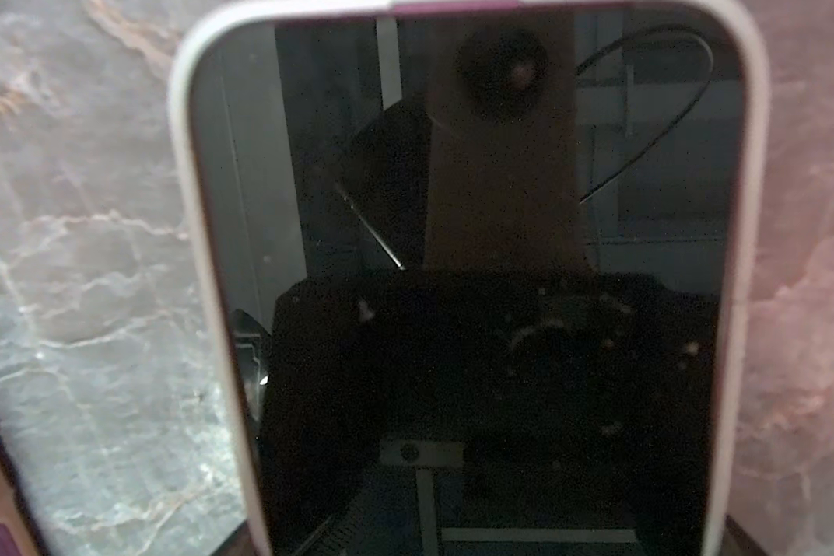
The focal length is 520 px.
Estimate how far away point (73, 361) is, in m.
0.09
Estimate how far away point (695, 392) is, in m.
0.08
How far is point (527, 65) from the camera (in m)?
0.07
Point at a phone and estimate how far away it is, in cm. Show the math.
Position in the image: (468, 159)
Opposite edges: (218, 350), (743, 346)
Span in the image = √((743 - 218)² + (350 - 346)²) = 525 px
Actual span ≈ 7.9 cm
Distance from the camera = focal length · actual span / span in the image = 520 · 7.9 / 525 = 7.8 cm
